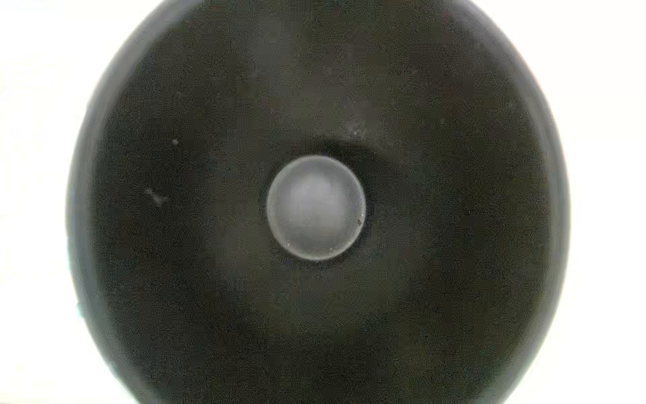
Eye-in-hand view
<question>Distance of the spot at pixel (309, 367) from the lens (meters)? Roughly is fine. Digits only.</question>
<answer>0.07</answer>
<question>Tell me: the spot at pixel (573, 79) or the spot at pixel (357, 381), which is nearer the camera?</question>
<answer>spot at pixel (357, 381)</answer>
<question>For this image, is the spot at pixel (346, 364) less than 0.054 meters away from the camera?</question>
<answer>no</answer>
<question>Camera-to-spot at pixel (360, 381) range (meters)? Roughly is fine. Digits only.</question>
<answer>0.10</answer>
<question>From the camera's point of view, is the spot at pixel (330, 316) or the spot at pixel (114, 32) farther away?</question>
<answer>spot at pixel (114, 32)</answer>
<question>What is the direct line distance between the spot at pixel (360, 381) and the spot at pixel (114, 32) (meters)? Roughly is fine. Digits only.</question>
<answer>0.27</answer>
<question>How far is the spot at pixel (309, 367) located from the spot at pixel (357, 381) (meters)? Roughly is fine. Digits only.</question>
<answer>0.05</answer>
